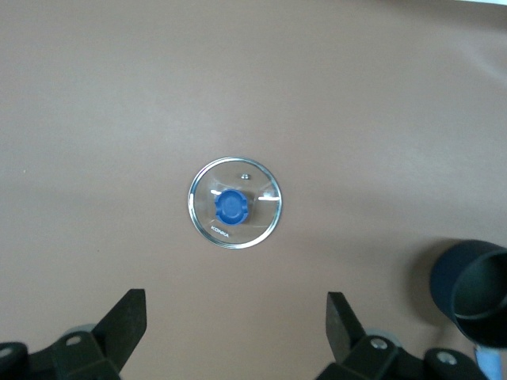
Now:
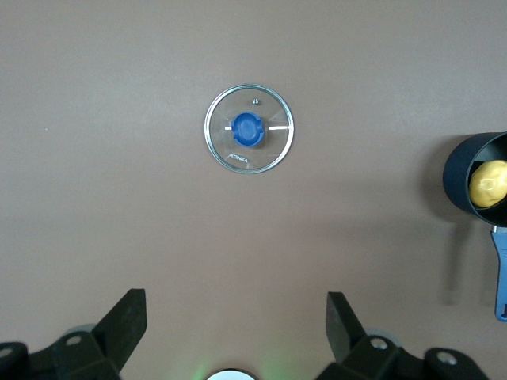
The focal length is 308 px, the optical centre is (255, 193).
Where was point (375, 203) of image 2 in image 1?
[357, 295]
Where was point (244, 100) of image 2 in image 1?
[234, 172]
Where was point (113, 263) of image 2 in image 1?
[72, 319]
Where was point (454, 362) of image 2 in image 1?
on the gripper
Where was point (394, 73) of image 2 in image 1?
[391, 167]
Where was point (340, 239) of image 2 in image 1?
[316, 328]
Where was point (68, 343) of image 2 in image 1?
on the gripper
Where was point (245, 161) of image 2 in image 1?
[227, 235]
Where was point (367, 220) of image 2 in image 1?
hidden
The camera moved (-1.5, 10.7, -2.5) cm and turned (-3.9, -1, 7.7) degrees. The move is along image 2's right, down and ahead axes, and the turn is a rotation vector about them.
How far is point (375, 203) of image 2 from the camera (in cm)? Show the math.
In image 1: (357, 295)
Lens distortion: small
With the camera's turn undone = (357, 295) rotated by (3.9, 1, -7.7) degrees = (372, 258)
Disparity in y = 258 − 203 = 55 px
Pixels from centre = 258 − 193 = 65 px
Depth = (focal length × move down − pixels from centre × move ahead) / disparity = (308 × 10.7 − 65 × (-2.5)) / 55 = (3295.6 − (-162.5)) / 55 = 3458.1 / 55 = 62.9 cm
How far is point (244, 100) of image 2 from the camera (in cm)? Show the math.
In image 1: (234, 172)
Lens distortion: small
With the camera's turn undone = (234, 172) rotated by (3.9, 1, -7.7) degrees = (235, 154)
Disparity in y = 154 − 100 = 54 px
Pixels from centre = 154 − 193 = -39 px
Depth = (focal length × move down − pixels from centre × move ahead) / disparity = (308 × 10.7 − (-39) × (-2.5)) / 54 = (3295.6 − 97.5) / 54 = 3198.1 / 54 = 59.2 cm
